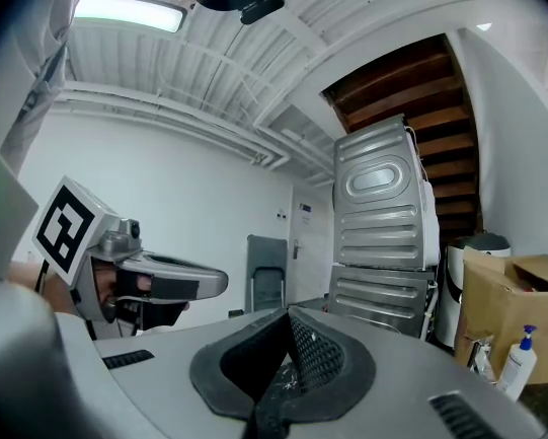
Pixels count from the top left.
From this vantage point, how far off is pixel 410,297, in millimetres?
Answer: The depth is 451 millimetres.
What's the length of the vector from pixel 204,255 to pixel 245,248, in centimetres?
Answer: About 54.5 centimetres.
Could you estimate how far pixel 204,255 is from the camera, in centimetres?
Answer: 170.1 centimetres, roughly.
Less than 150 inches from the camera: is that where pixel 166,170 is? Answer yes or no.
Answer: Yes
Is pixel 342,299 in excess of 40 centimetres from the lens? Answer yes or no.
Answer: Yes
